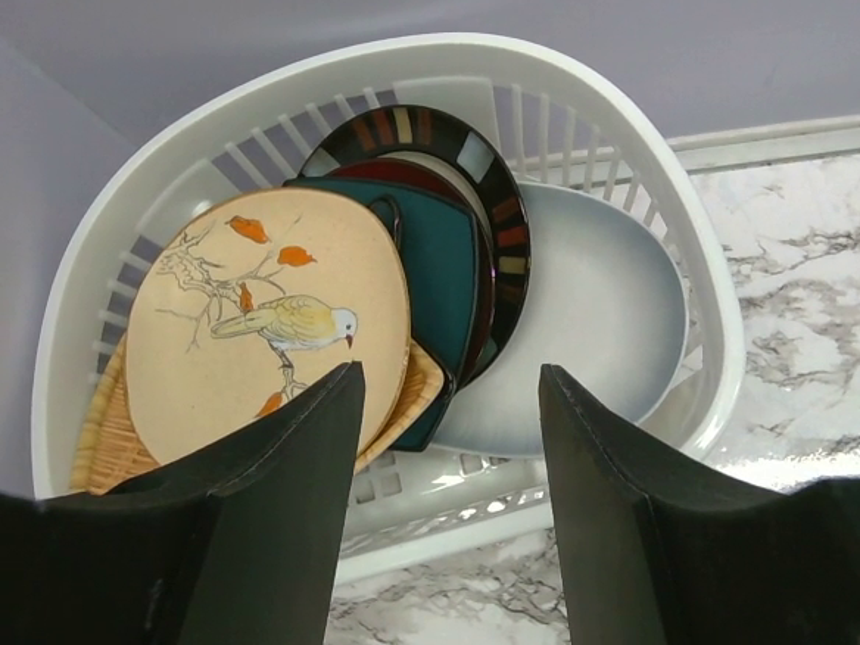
Which way should the white laundry basket at 561,124 slide to get farther from the centre of the photo, right or left?
Answer: right
Which way should the camera turn, right or left, for the tan plate at 280,286 to still be visible after whatever is at the centre of the current view has left the frame?
Answer: left
Hit the white plate at 604,315 sideways toward the farthest side edge of the frame. Which way is that, left or right?
Answer: left
